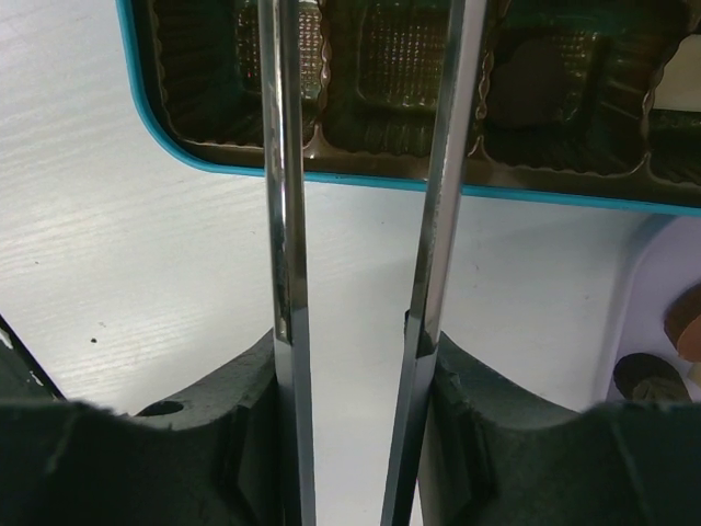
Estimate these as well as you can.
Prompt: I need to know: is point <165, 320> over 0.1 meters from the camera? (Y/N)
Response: Y

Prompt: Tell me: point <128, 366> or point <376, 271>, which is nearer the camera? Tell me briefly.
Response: Measured from the camera, the closer of point <128, 366> and point <376, 271> is point <376, 271>.

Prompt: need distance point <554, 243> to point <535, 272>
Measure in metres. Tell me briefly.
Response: A straight line from point <554, 243> to point <535, 272> would be 0.014 meters long.

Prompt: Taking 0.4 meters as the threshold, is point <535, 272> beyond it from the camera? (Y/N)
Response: N

